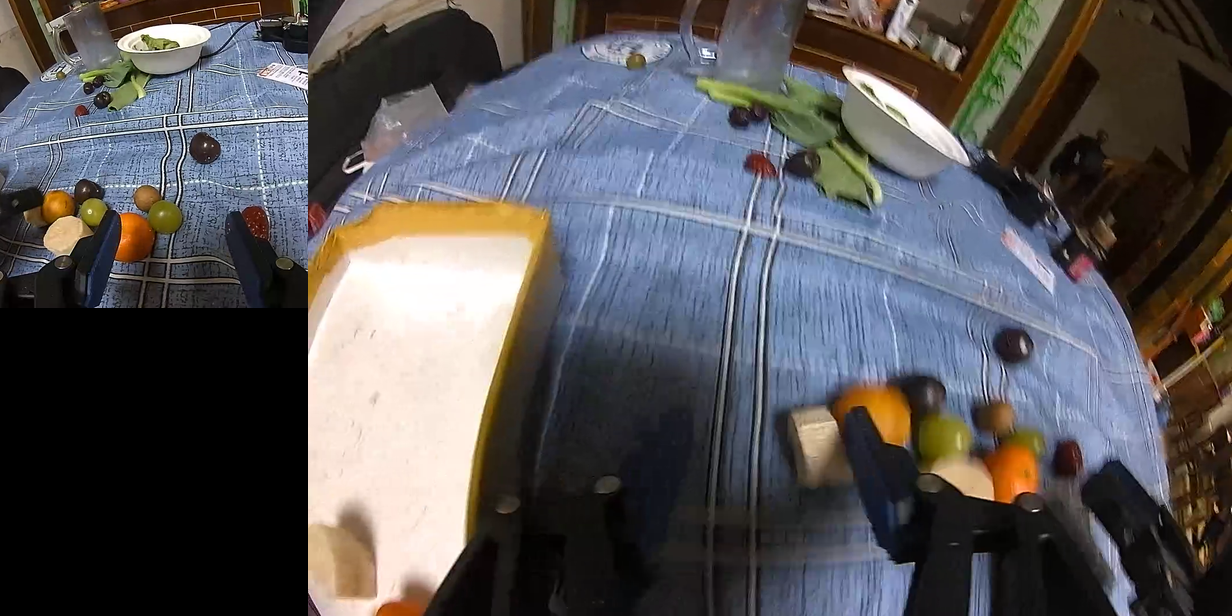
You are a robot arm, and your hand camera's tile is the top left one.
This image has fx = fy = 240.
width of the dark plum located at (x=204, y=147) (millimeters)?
Around 29 mm.
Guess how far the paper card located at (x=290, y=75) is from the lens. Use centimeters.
Around 29.2 cm.
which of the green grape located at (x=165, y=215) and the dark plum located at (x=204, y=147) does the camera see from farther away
The dark plum.
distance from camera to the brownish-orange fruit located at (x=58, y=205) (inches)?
Around 7.5 in.
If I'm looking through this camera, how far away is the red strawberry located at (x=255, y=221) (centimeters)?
Around 14.4 cm.
